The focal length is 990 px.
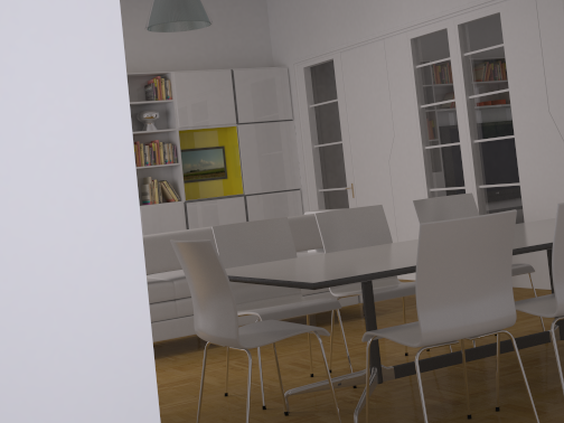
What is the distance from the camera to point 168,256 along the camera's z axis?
7.04 metres

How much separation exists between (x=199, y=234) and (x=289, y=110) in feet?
16.1

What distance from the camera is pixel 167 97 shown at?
11189mm

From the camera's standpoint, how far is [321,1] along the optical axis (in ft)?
36.0

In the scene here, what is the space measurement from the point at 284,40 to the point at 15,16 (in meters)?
10.7

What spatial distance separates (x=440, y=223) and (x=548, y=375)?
1760mm

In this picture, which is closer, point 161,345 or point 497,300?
point 497,300

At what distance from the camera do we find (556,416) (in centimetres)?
434

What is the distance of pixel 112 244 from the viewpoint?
1324 millimetres

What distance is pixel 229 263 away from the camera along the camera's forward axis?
556 cm

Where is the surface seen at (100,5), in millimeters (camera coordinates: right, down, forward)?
(-243, -276, 1320)

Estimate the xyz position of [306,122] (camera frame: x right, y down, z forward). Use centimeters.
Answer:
(28, -104, 1157)

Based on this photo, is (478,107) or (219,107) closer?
(478,107)

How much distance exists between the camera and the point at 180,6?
6.52 m

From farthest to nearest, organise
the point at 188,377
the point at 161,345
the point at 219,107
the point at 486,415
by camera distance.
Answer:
the point at 219,107 > the point at 161,345 > the point at 188,377 > the point at 486,415

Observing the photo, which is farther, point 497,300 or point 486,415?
point 486,415

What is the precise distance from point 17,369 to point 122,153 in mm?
302

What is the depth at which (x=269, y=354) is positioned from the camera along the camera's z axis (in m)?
6.72

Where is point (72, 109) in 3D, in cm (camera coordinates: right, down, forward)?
(-27, -13, 130)

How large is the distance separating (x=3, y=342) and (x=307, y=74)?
10.4m

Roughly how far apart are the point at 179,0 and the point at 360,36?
4.10m

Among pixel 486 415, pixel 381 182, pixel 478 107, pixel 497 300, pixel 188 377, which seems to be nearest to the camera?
pixel 497 300

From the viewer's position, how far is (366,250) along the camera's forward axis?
5.34m
